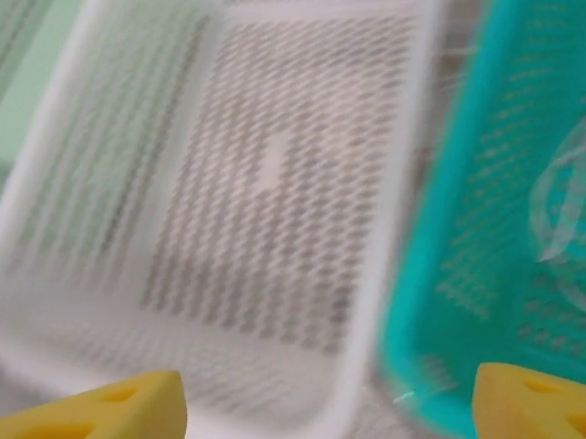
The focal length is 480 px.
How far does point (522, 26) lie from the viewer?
0.222m

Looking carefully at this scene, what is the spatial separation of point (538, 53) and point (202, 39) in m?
0.274

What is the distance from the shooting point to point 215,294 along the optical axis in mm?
351

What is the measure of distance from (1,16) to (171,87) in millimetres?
282

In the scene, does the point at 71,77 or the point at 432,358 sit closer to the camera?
the point at 432,358

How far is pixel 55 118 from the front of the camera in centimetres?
33.9

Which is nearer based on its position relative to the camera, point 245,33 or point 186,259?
point 186,259

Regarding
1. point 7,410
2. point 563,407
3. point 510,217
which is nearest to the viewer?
point 563,407

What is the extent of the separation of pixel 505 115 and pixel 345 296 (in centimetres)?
14.8

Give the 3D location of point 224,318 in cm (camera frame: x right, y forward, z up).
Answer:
(-4.8, 34.2, -7.0)

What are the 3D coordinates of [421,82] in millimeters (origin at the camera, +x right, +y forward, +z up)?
(60, 219, 64)

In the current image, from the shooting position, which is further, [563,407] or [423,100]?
[423,100]

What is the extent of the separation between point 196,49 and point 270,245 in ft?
0.609

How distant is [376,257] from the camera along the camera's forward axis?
20.4 centimetres

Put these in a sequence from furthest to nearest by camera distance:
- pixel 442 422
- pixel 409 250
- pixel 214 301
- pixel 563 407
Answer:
1. pixel 214 301
2. pixel 409 250
3. pixel 442 422
4. pixel 563 407

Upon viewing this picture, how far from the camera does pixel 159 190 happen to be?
40.1 cm

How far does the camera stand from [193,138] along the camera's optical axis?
407mm

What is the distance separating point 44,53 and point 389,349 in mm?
531

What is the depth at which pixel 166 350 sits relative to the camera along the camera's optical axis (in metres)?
0.327

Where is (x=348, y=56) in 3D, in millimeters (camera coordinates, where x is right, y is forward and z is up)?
(43, 365, 126)

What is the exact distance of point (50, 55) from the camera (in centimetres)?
53.8

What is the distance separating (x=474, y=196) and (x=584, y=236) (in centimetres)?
9.7

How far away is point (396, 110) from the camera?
0.333 metres
